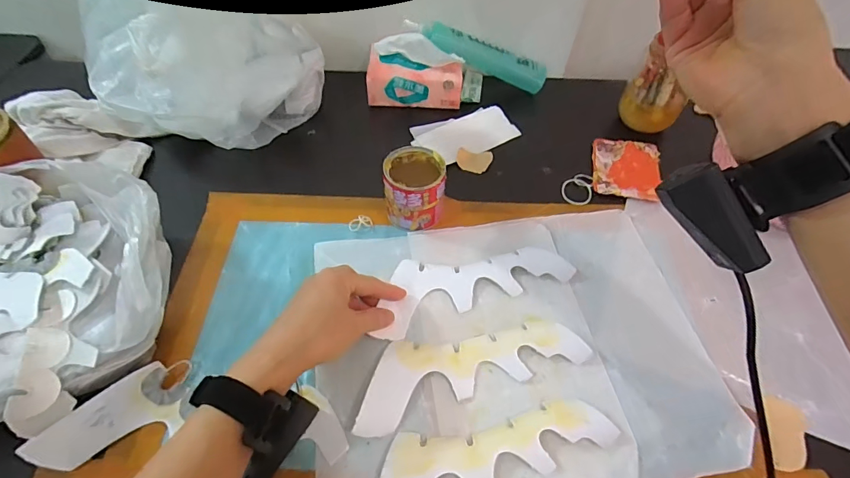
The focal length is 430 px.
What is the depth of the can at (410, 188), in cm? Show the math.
Edge pixels: (414, 146), (414, 231)
True size ≈ 9.3 cm
Apparent size = 231 - 146 = 85 px
Depth = focal length * true size / apparent size = 430 * 9.3 / 85 = 47.0 cm
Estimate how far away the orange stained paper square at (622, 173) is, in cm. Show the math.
Edge pixels: (592, 169), (660, 169)
True size ≈ 8.5 cm
Apparent size = 660 - 592 = 68 px
Depth = focal length * true size / apparent size = 430 * 8.5 / 68 = 53.8 cm
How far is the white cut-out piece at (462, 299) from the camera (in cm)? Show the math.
Edge pixels: (369, 334), (571, 264)
True size ≈ 21.9 cm
Apparent size = sqrt((571 - 369)^2 + (334 - 264)^2) = 214 px
Depth = focal length * true size / apparent size = 430 * 21.9 / 214 = 44.0 cm
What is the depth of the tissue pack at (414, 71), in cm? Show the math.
Edge pixels: (366, 70), (462, 70)
True size ≈ 13.2 cm
Apparent size = 462 - 366 = 96 px
Depth = focal length * true size / apparent size = 430 * 13.2 / 96 = 59.1 cm
